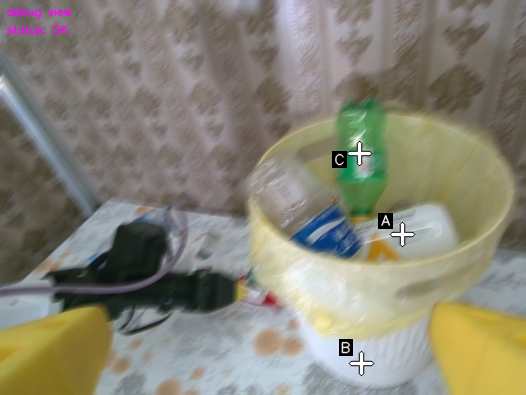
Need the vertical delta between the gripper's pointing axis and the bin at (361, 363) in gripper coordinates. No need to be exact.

down by 283 mm

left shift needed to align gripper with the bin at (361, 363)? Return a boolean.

false

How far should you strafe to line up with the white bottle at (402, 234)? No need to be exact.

right by 137 mm

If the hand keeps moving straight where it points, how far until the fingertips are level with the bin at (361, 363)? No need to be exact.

201 mm

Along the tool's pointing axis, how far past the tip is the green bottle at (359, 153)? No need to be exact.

295 mm

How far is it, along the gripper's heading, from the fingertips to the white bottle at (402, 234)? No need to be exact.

203 mm

